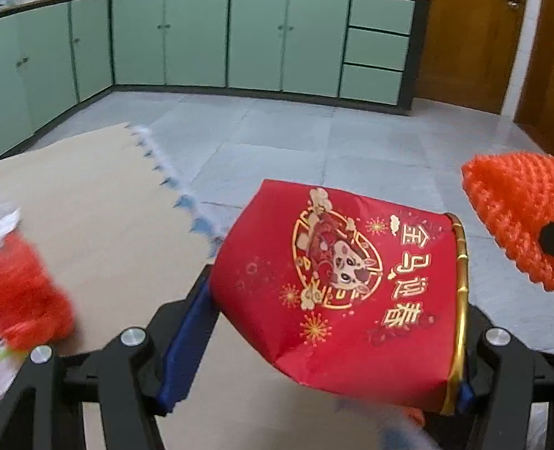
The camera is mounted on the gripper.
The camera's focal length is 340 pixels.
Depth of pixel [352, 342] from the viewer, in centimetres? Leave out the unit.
8.3

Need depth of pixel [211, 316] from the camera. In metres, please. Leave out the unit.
0.105

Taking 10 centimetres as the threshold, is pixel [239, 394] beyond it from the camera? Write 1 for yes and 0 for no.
1

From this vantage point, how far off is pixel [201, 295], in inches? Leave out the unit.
4.0

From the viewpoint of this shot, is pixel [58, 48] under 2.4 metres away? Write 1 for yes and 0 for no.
1

